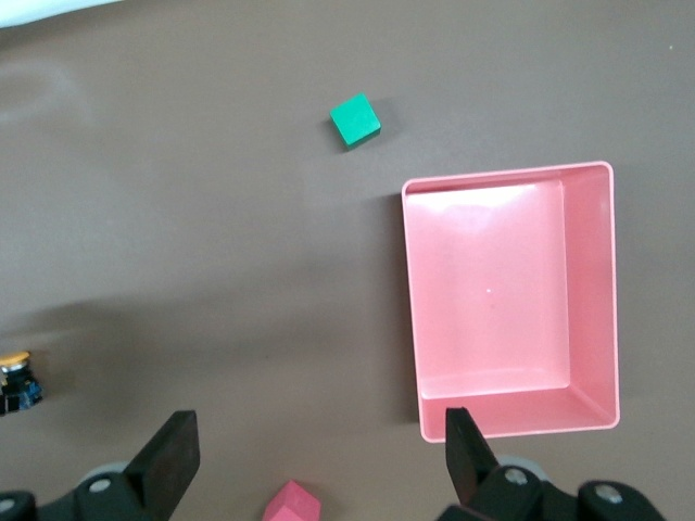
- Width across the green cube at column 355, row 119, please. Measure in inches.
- ~2.0 in.
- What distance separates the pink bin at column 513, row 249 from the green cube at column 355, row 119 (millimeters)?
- ~280 mm.
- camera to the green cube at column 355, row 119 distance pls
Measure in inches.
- ~21.0 in.
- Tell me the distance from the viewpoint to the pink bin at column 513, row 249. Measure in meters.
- ~0.587 m.
